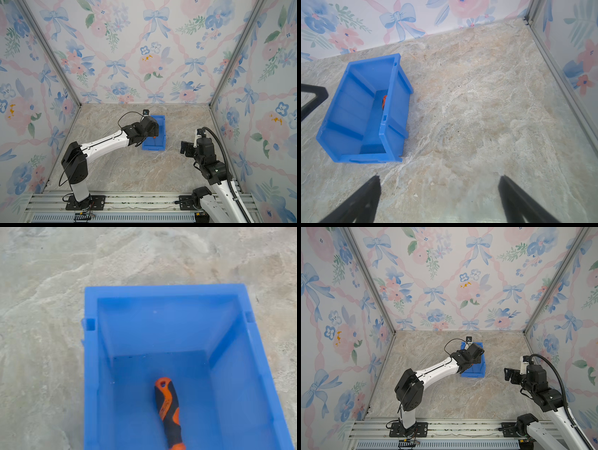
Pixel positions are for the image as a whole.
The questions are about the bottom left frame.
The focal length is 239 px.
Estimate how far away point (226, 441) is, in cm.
27.5
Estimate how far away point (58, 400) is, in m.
0.279
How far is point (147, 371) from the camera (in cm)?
30.3
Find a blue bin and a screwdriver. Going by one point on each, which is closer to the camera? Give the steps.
Blue bin: pixel (244, 398), depth ~ 22.8 cm
Screwdriver: pixel (169, 412), depth ~ 26.6 cm
Depths: 22.8 < 26.6
Closer to the camera: blue bin
